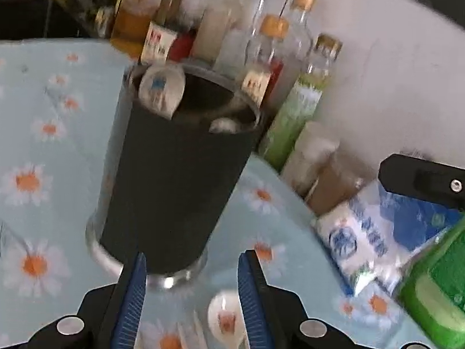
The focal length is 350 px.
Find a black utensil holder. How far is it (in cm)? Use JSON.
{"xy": [181, 180], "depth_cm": 23.3}
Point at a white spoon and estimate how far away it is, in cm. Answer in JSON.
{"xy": [228, 318], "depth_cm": 29.4}
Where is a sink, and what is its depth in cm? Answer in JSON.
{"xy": [4, 20], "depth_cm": 87.2}
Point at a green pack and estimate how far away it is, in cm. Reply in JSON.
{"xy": [462, 283], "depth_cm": 30.8}
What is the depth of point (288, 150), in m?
0.49
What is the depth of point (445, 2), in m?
0.31
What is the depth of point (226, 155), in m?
0.23
